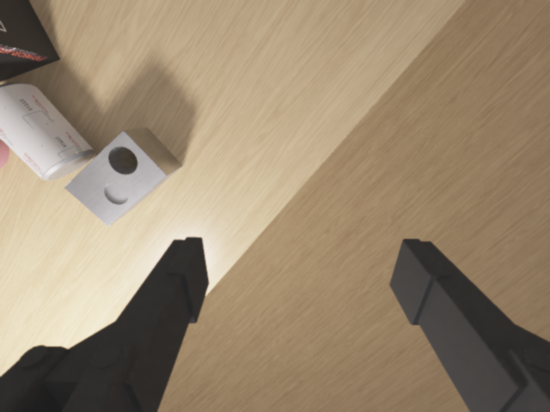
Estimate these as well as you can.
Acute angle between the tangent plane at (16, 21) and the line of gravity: 0 deg
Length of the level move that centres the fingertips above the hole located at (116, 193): 22.9 cm
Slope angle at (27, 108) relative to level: 53 deg
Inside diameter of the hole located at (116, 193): 3.3 cm
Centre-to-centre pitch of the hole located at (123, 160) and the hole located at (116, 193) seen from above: 4.8 cm
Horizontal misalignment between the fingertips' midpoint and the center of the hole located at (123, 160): 20.5 cm
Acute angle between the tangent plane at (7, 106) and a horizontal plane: 29 deg
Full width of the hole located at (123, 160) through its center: 3.8 cm
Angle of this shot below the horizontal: 70 deg
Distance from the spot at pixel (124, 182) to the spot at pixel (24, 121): 13.2 cm
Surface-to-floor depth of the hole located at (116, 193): 0.5 cm
